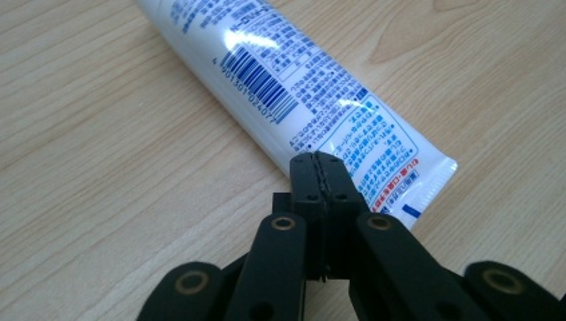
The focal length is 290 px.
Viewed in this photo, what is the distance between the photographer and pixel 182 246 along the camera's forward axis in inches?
4.48

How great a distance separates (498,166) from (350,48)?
0.301 feet

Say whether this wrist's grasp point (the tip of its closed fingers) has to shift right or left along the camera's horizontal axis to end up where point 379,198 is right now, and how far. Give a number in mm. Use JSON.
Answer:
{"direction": "right", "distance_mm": 27}

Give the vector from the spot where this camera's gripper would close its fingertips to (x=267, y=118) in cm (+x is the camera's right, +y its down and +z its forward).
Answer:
(-1.6, -2.4, 0.0)

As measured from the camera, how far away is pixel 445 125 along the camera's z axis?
14.1cm

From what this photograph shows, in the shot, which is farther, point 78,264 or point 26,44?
point 26,44

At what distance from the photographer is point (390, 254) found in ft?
0.198

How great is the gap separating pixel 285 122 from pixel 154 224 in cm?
6.6

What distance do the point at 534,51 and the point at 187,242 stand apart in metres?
0.206

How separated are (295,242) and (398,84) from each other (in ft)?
0.371

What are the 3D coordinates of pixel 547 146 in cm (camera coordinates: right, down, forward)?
(13.0, -0.7, 14.2)

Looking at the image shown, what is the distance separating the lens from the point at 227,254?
11.4 centimetres

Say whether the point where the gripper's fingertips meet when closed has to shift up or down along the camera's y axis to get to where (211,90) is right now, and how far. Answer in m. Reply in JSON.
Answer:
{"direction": "up", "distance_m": 0.038}

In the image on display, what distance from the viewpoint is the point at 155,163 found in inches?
4.84

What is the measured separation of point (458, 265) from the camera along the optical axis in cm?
12.0

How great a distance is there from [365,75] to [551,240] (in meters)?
0.111

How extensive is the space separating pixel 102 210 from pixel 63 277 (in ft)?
0.087

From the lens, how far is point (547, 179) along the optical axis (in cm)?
13.6

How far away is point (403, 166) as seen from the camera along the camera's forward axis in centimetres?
11.0

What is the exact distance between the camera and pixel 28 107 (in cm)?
12.6

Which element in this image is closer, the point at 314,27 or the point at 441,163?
the point at 441,163

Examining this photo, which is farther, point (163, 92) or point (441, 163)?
point (163, 92)

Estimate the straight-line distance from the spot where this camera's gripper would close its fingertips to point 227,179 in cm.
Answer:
3.5

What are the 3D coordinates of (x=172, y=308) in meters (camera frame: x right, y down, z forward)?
(-0.019, 0.026, 0.050)

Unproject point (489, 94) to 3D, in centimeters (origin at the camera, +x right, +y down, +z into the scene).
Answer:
(10.7, -3.4, 14.9)
